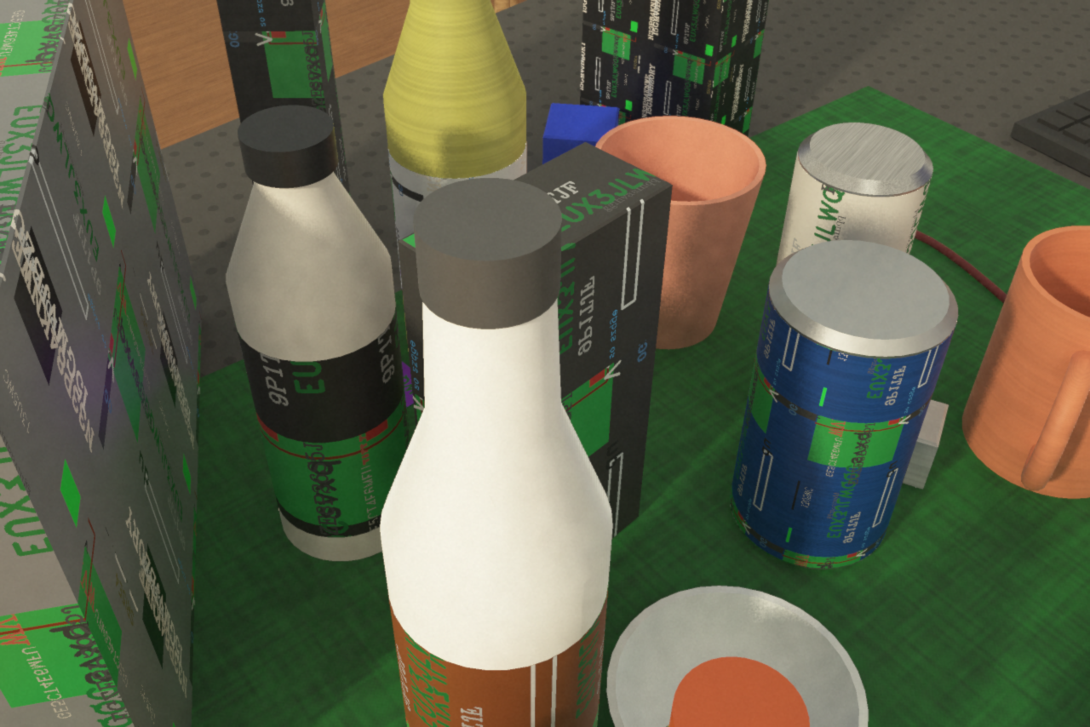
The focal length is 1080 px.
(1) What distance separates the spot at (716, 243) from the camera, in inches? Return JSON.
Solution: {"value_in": 19.4}
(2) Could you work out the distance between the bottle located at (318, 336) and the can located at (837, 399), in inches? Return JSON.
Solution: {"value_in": 7.1}
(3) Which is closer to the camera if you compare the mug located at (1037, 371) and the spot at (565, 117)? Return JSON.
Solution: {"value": "mug located at (1037, 371)"}
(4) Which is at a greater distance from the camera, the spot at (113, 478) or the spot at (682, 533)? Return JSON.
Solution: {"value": "spot at (682, 533)"}
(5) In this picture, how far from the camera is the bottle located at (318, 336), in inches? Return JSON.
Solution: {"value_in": 14.2}
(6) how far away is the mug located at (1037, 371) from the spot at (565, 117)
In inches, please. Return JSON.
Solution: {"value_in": 12.2}
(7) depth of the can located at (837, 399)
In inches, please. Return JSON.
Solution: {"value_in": 14.7}
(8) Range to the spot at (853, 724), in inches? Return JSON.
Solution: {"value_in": 14.4}
